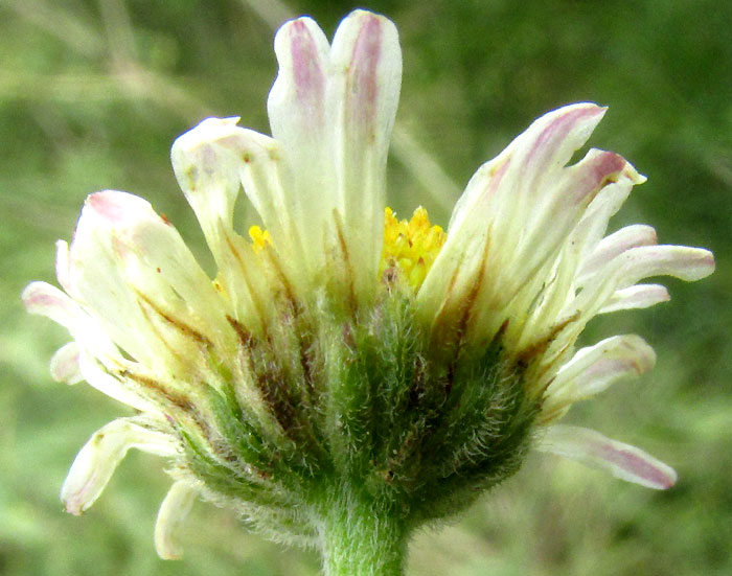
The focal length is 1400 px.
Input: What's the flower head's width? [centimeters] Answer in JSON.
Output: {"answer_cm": 2.1}
